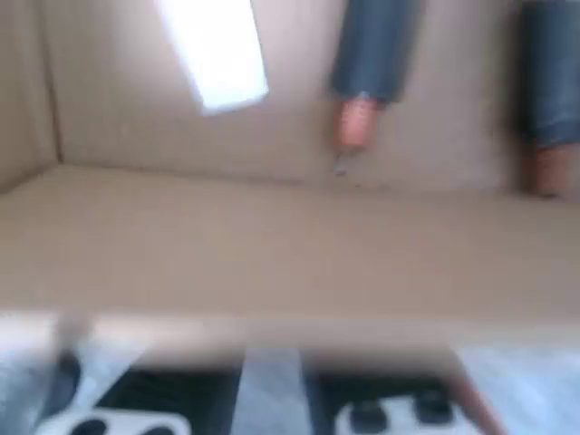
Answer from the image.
**Question:** How far are the point at 555,313 and the point at 341,121 from each other?
[a] 3 cm
[b] 6 cm
**Answer:** b

**Question:** How far from the camera would you say the point at 40,165 is?
[a] 10 cm
[b] 72 cm
[c] 37 cm
[d] 19 cm
**Answer:** a

**Question:** Give the depth of the point at 439,379 relative to the camera.
[a] 12 cm
[b] 8 cm
**Answer:** b

**Question:** Pick the farther one: the point at 470,75 or the point at 555,313.
[a] the point at 555,313
[b] the point at 470,75
**Answer:** b

**Question:** Give me the difference in range between the point at 528,378 and the point at 341,121, the first being farther.
[a] 5 cm
[b] 2 cm
**Answer:** a

**Question:** Give me the range from the camera to the point at 54,163.
[a] 5 cm
[b] 7 cm
[c] 10 cm
[d] 16 cm
**Answer:** c

